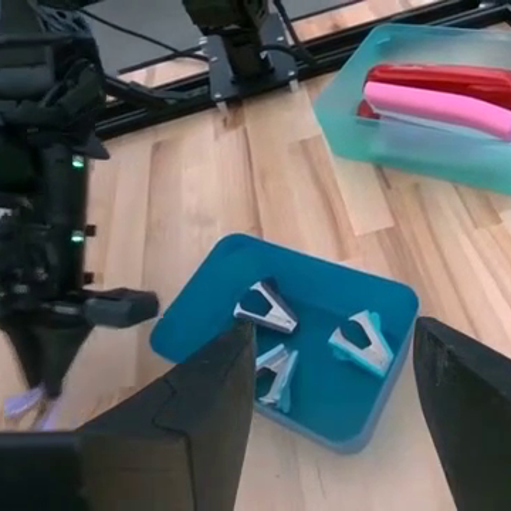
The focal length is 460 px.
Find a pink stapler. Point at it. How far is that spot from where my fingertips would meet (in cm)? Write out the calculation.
Where the fingertips would meet: pixel (340, 336), depth ≈ 10.9 cm
Pink stapler: pixel (443, 111), depth ≈ 44.8 cm
Ahead = object depth - fingertip depth = 44.8 - 10.9 = 33.9 cm
Right of the fingertips ≈ 13.5 cm
Down from the fingertips ≈ -16.2 cm
Straight-line distance = √(ahead² + right² + down²) = √(33.9² + 13.5² + (-16.2)²) = 39.9 cm
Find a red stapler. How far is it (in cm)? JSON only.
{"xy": [490, 84], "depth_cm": 48.5}
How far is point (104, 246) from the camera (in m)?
0.542
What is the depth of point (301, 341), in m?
0.403
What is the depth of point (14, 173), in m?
0.304
